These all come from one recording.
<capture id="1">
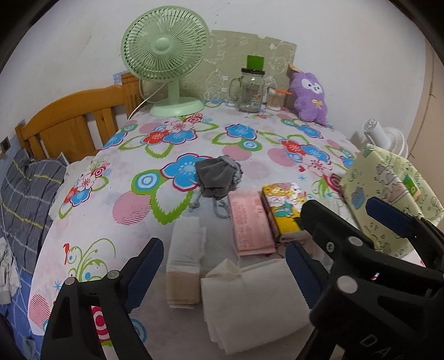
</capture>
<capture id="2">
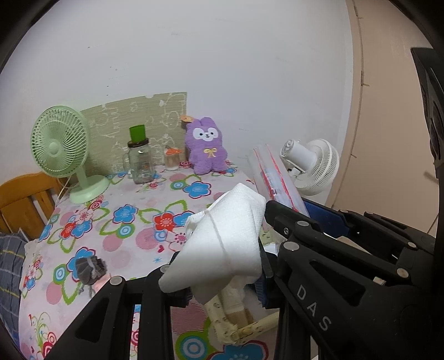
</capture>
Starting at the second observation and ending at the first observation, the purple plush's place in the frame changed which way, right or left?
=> right
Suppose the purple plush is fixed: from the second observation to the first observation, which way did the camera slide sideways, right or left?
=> left
